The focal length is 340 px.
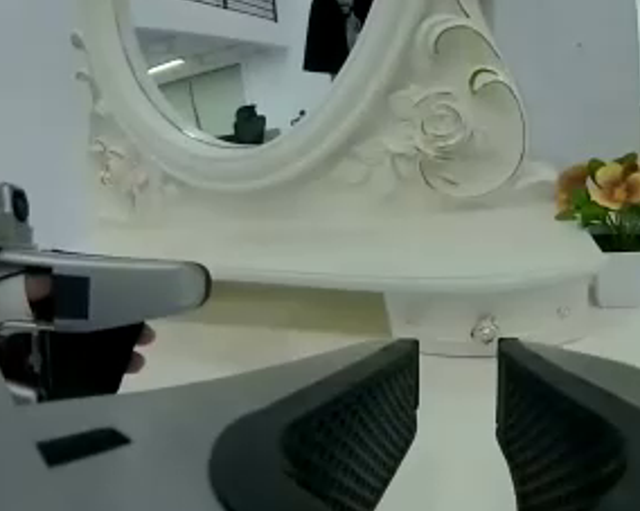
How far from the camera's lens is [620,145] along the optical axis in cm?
25.5

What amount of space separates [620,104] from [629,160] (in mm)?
95

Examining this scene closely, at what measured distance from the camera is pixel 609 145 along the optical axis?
0.852 feet

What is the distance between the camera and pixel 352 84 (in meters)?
0.309

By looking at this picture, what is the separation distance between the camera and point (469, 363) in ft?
0.890

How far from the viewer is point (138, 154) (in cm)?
49.7

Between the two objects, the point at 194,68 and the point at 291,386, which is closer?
the point at 291,386

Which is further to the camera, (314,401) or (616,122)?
(616,122)

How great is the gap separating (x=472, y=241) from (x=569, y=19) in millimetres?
258

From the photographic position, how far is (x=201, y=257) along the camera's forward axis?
39.0 centimetres

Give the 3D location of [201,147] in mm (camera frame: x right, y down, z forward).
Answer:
(-156, -129, 441)

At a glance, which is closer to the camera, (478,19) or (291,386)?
(291,386)

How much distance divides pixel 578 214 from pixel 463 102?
156 mm

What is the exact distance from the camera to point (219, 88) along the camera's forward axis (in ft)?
13.954

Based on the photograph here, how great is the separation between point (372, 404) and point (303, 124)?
1.036ft

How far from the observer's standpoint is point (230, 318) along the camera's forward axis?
44.9 cm

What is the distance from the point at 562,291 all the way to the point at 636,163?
0.144 m

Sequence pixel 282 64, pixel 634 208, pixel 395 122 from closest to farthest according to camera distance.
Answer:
pixel 634 208 < pixel 395 122 < pixel 282 64

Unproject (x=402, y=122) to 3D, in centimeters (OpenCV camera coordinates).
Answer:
(7.7, -13.3, 31.9)

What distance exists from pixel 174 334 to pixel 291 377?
0.394 meters

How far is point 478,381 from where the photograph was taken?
251mm

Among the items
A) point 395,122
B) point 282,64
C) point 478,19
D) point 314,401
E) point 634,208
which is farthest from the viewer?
point 282,64

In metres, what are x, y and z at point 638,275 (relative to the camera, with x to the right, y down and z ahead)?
(0.268, 0.035, 0.215)
